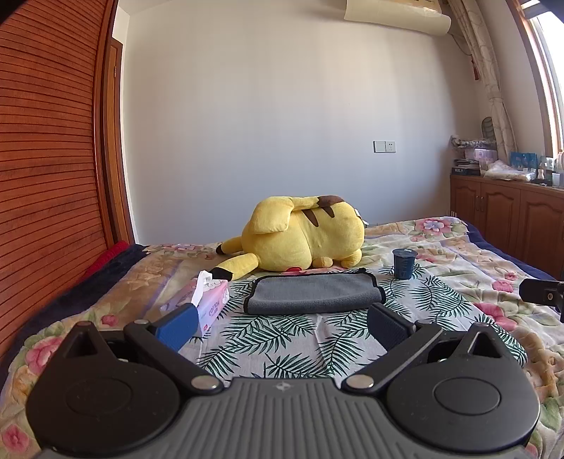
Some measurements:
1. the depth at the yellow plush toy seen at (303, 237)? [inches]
About 31.4 inches.
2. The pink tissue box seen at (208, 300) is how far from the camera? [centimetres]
About 49.4 centimetres.
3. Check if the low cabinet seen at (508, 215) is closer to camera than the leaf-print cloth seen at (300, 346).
No.
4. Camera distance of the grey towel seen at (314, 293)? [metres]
About 0.591 metres.
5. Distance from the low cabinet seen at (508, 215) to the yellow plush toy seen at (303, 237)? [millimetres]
About 1362 millimetres.
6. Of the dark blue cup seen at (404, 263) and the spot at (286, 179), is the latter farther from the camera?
Yes.
